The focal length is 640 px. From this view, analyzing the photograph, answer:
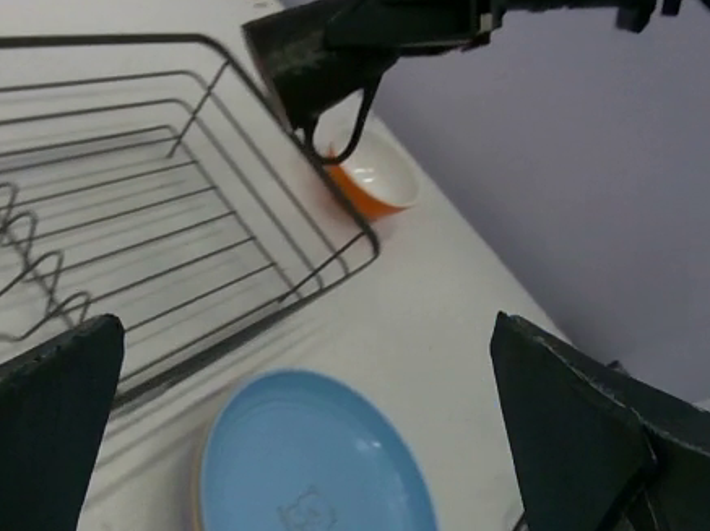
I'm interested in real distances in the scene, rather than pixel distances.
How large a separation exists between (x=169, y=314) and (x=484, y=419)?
32.8cm

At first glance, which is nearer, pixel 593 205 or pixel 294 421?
pixel 294 421

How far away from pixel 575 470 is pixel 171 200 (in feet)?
1.644

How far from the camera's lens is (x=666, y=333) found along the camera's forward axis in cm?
79.6

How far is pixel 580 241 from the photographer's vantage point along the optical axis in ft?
2.693

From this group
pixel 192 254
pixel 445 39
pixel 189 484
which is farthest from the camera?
pixel 192 254

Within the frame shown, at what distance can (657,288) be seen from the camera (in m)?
0.786

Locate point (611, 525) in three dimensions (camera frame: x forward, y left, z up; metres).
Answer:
(0.097, -0.039, -0.039)

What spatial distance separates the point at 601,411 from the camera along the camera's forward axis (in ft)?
0.320

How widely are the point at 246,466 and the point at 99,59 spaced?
0.428 meters

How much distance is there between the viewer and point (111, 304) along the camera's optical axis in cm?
46.5

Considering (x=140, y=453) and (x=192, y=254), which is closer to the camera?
(x=140, y=453)

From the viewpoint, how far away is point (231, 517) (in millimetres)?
398

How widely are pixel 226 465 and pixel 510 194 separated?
575 mm

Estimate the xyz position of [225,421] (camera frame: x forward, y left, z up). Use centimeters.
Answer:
(41.9, 8.6, -10.3)

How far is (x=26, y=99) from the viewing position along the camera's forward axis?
1.737 feet

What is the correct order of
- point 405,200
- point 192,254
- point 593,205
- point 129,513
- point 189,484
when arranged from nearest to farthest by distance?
point 129,513
point 189,484
point 192,254
point 405,200
point 593,205

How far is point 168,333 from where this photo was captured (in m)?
0.478

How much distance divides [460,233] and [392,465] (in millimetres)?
389

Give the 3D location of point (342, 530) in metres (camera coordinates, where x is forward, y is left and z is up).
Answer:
(0.445, 0.009, -0.186)

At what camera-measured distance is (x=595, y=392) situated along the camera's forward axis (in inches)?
4.01

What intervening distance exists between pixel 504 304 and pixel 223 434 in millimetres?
453

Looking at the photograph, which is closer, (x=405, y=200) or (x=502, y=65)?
(x=405, y=200)
